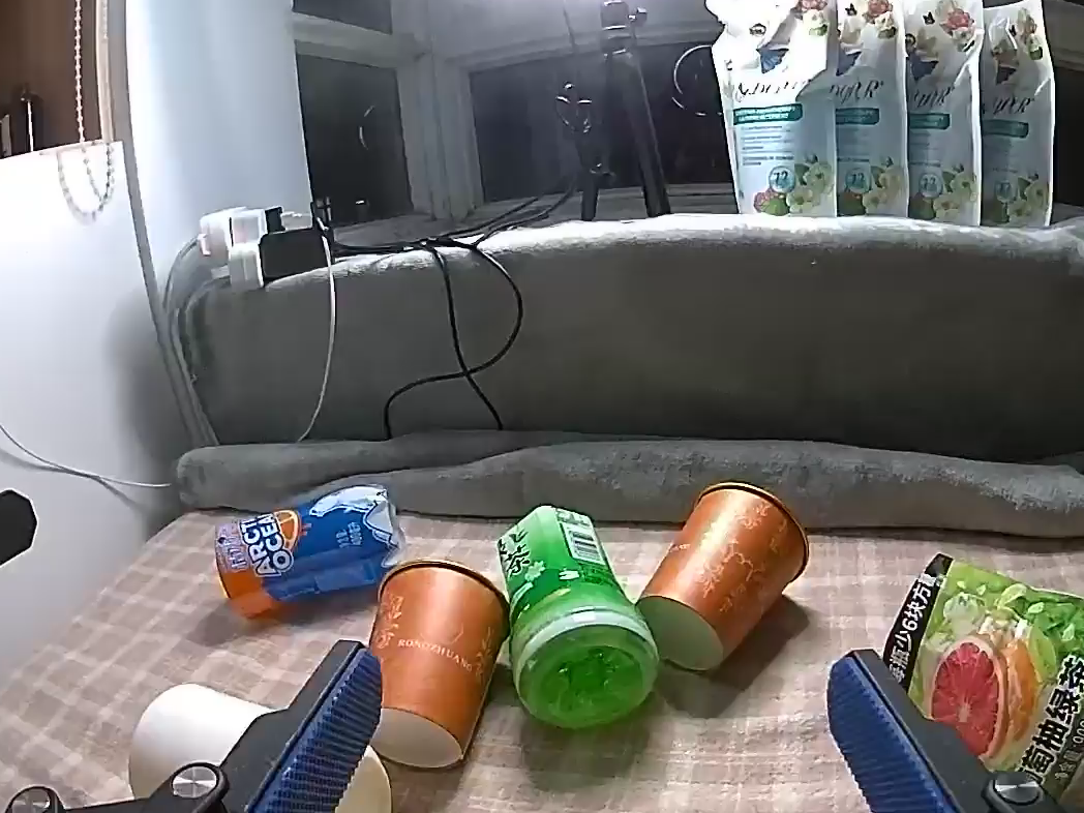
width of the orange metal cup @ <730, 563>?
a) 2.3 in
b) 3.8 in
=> a
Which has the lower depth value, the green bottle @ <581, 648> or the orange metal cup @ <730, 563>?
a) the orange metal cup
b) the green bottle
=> b
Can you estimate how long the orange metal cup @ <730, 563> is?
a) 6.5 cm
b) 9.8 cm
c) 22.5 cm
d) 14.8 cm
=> b
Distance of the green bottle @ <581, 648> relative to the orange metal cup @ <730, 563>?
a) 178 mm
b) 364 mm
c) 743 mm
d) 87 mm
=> d
